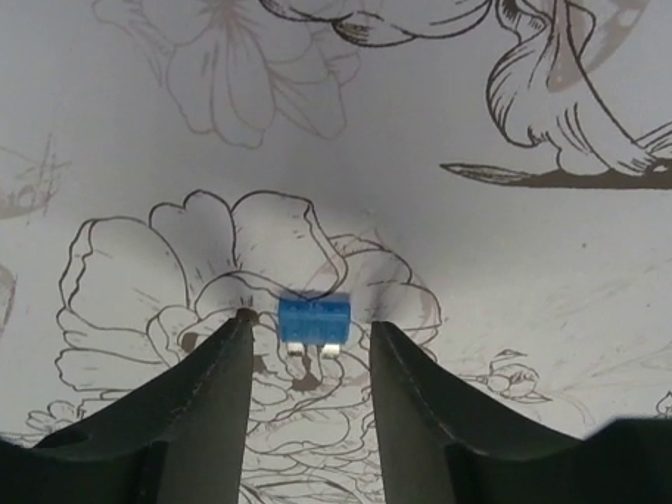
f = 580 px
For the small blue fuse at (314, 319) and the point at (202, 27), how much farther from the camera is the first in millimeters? 36 millimeters.
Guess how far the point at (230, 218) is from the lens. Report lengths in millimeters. 139 millimeters.
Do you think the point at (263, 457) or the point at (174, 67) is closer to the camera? The point at (174, 67).
